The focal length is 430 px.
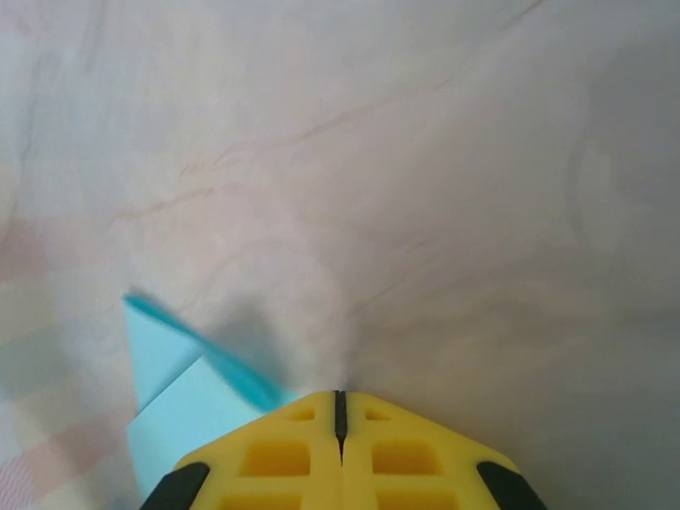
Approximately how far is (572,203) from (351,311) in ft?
0.149

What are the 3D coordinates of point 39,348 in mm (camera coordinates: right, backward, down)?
(-161, -224, 50)

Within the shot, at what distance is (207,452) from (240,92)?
71mm

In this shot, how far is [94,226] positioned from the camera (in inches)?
5.84

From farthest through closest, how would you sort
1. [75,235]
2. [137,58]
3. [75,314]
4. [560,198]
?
[75,314], [75,235], [137,58], [560,198]

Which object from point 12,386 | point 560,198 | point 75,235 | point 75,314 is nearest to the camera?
point 560,198

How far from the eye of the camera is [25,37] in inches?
5.68

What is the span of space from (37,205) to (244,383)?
0.430ft

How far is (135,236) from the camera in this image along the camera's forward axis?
13.3cm

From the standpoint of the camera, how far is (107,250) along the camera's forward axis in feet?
0.483

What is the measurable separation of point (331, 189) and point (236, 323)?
0.164 ft

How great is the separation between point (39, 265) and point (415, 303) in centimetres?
19.0

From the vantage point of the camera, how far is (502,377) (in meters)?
0.072

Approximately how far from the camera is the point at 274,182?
0.302ft

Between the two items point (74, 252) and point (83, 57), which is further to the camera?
point (74, 252)

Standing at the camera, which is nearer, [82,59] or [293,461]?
[293,461]

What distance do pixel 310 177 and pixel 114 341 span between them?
0.406 ft

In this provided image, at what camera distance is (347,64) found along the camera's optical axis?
0.075 meters

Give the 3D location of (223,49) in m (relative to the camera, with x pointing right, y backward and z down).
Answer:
(-0.025, -0.091, -0.045)

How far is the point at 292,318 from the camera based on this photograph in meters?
0.099

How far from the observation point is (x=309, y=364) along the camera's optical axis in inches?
3.92

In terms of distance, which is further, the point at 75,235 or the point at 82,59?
the point at 75,235

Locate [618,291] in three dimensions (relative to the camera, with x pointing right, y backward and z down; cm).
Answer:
(3.9, -5.9, 0.5)
